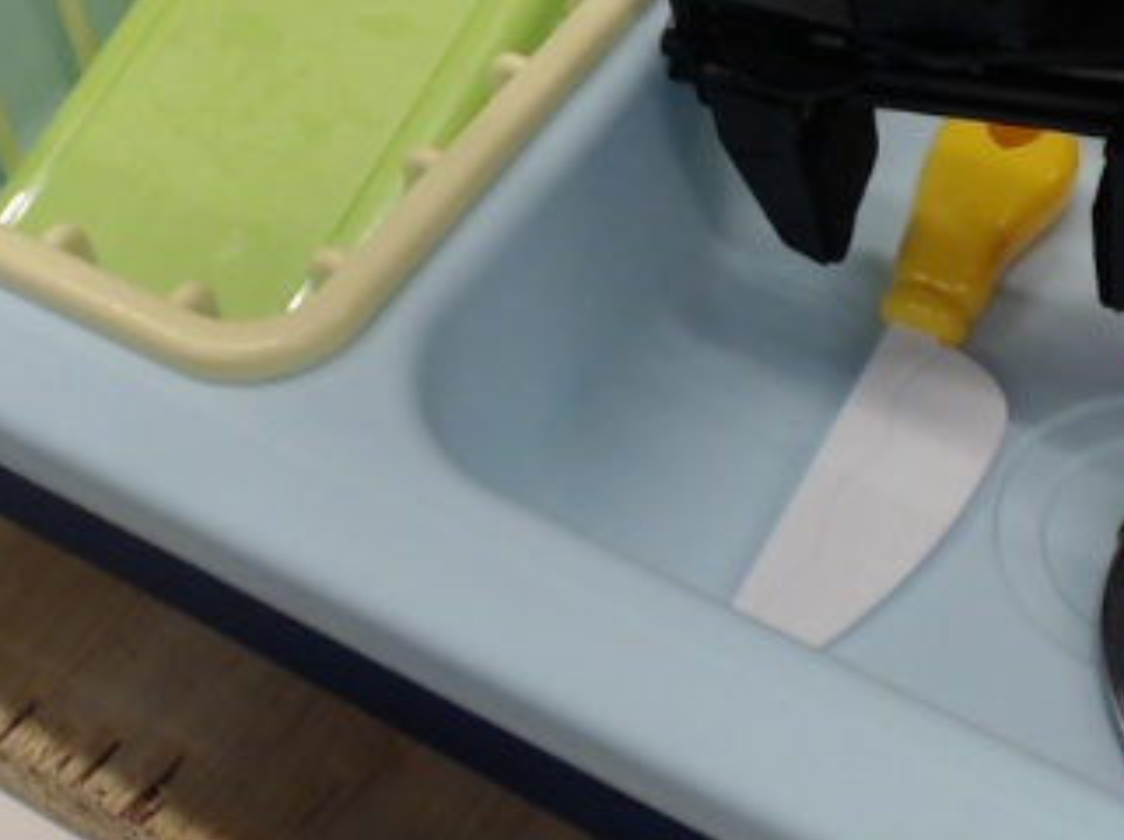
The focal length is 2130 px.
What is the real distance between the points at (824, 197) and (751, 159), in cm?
1.9
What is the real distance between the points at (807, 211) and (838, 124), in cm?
1.6
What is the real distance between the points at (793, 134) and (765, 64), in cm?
1.2
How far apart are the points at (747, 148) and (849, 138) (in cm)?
3.0
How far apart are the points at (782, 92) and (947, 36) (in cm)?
3.4
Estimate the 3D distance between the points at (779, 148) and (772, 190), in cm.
1.4
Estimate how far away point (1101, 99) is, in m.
0.32
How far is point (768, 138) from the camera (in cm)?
34.0
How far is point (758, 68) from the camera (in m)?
0.33
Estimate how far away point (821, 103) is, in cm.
34.8
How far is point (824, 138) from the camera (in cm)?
35.3
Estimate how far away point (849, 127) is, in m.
0.37
